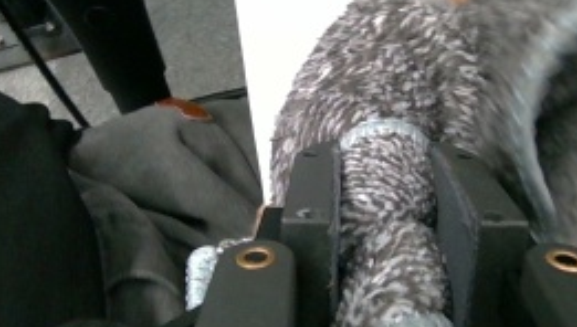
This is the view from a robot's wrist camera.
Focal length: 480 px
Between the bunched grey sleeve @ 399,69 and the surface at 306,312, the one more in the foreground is the surface at 306,312.
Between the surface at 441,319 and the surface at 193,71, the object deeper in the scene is the surface at 193,71.
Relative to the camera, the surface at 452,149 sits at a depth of 9.7 cm.
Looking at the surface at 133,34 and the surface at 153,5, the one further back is the surface at 153,5.
